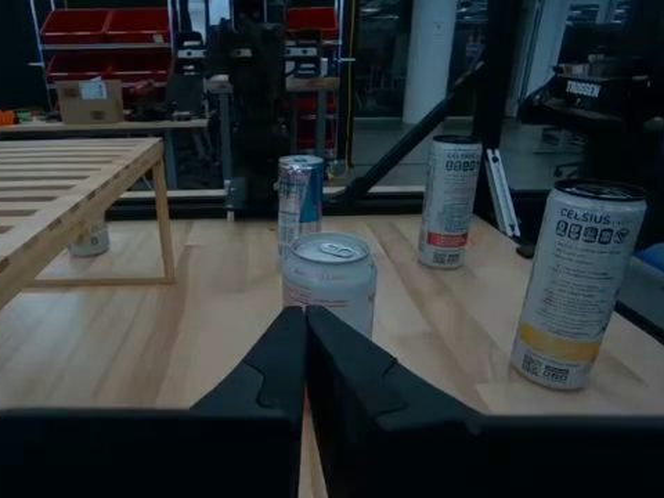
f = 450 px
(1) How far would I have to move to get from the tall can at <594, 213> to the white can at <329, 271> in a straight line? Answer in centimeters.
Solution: 18.1 centimeters
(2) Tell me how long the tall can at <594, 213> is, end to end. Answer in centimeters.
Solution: 16.0 centimeters
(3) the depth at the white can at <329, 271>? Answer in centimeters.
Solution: 28.5 centimeters
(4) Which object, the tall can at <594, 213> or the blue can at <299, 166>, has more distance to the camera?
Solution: The blue can
